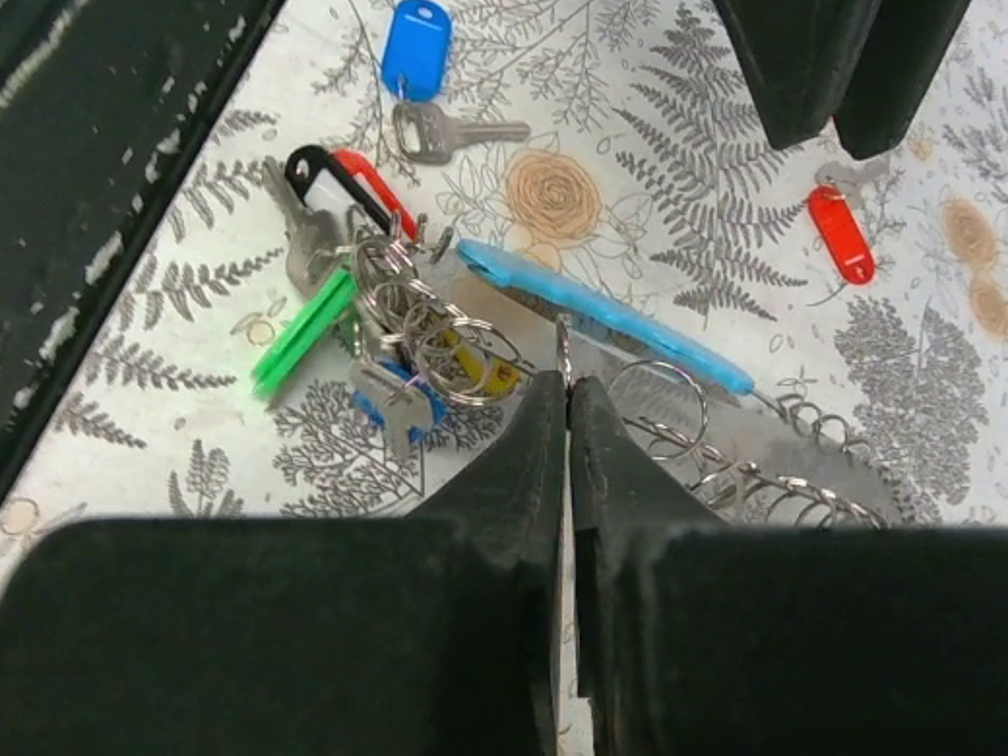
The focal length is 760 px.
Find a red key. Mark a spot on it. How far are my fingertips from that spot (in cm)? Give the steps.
Where the fingertips would meet: pixel (569, 396), depth ≈ 14.9 cm
Red key: pixel (826, 204), depth ≈ 34.3 cm
Forward = object depth − fingertip depth = 34.3 − 14.9 = 19.4 cm
Right of the fingertips ≈ 11.6 cm
Down from the fingertips ≈ -6.2 cm
Total distance = √(forward² + right² + down²) = √(19.4² + 11.6² + (-6.2)²) = 23.4 cm
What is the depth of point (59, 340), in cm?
19.8
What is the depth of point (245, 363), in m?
0.217
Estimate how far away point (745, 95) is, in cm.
35.1
